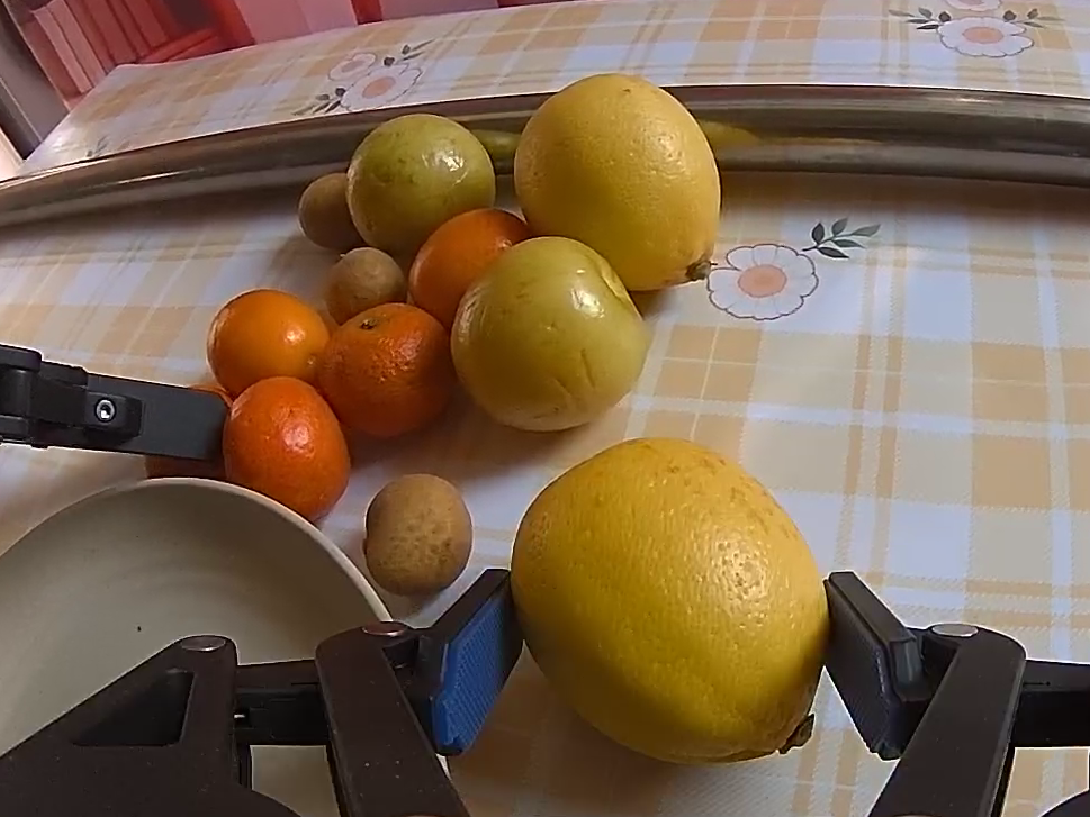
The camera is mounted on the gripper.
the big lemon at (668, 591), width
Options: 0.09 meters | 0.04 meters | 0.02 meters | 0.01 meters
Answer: 0.04 meters
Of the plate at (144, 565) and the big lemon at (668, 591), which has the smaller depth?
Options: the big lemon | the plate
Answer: the big lemon
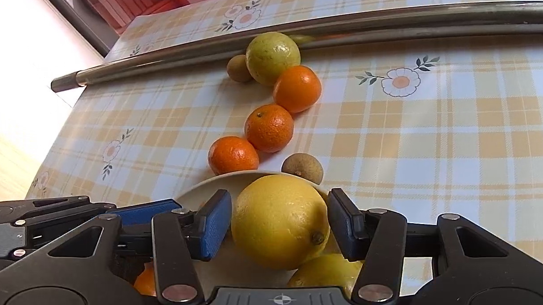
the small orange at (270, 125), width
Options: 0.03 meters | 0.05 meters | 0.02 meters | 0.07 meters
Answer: 0.03 meters
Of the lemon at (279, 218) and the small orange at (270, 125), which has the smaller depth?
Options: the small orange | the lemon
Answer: the lemon
